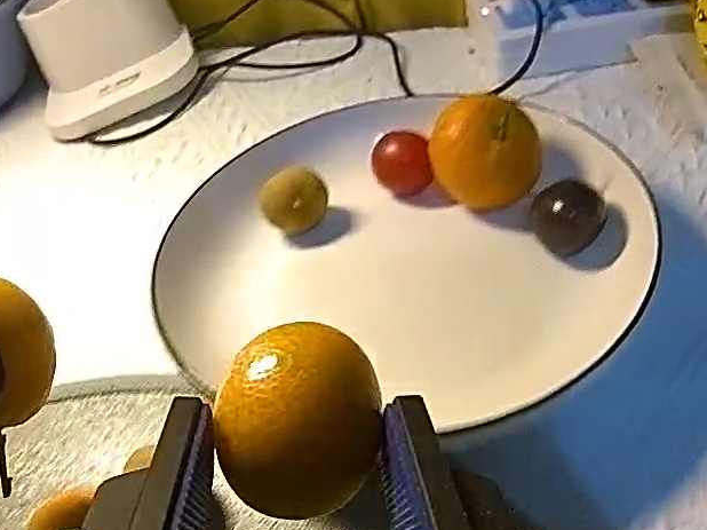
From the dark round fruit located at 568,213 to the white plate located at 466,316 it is 5 cm.
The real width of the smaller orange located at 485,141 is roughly 4 cm.
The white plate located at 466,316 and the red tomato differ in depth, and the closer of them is the white plate.
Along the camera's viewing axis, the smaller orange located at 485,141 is 25 cm out.
